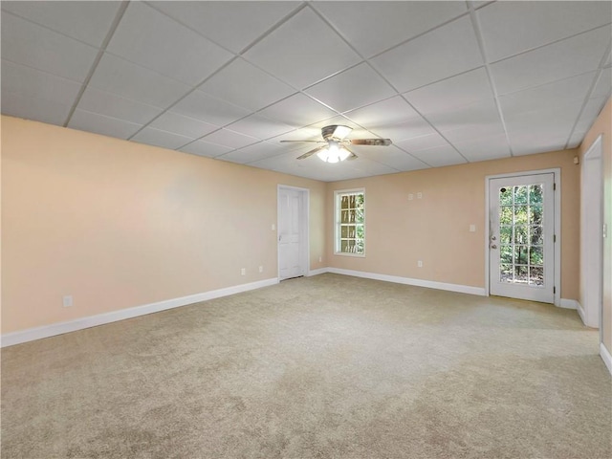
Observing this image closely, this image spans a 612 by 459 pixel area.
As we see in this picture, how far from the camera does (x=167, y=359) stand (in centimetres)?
256

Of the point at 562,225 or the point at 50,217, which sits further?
the point at 562,225

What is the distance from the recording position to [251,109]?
264 centimetres

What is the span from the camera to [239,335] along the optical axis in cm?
311

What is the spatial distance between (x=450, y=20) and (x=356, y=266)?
551cm

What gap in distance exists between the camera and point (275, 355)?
2617 mm

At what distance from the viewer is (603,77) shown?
205 cm

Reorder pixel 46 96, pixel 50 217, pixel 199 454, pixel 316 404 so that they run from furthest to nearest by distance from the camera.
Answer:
pixel 50 217, pixel 46 96, pixel 316 404, pixel 199 454

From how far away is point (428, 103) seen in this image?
99.3 inches

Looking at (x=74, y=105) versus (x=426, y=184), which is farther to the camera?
(x=426, y=184)

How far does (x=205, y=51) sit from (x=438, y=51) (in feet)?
5.10

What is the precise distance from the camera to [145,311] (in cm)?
384

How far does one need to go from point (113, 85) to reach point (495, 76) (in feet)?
10.2

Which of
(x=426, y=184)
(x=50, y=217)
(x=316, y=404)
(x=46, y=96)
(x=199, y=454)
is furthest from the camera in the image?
(x=426, y=184)

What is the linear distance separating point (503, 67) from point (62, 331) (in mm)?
5121

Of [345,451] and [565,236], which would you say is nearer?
[345,451]

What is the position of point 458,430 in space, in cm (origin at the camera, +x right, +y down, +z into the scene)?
(95, 126, 166)

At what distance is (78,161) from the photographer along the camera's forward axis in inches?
130

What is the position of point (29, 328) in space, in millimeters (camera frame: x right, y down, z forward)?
(-3107, 1111, 2973)

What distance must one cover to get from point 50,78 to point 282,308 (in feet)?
11.6

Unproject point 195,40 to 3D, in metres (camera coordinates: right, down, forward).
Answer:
(-0.70, -1.19, 1.67)

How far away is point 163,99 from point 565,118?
163 inches

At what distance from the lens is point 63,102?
2.54m
